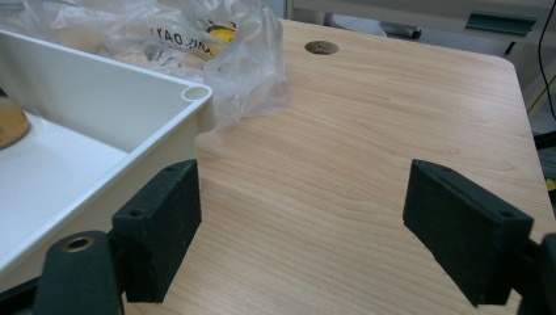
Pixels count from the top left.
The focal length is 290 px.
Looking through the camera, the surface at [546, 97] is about 1195 millimeters away.
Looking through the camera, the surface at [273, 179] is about 231 millimeters away.
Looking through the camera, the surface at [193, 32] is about 375 millimeters away.
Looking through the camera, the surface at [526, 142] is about 266 millimeters away.
